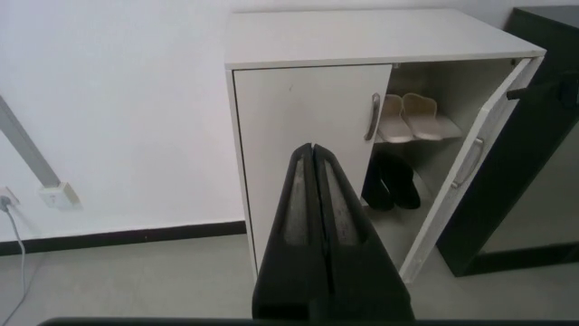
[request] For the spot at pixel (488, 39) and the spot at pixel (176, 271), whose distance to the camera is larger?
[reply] The spot at pixel (176, 271).
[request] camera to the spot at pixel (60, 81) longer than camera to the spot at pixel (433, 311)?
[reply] No.
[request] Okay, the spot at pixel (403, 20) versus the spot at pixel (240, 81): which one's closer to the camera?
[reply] The spot at pixel (240, 81).
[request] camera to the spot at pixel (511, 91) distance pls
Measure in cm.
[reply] 45.5 cm.
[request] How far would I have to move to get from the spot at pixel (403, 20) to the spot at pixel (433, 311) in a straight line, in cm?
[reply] 78.4 cm.
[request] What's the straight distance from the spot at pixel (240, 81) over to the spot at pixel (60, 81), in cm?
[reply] 48.9 cm.
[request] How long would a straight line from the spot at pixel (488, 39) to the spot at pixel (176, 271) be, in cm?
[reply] 96.3 cm.
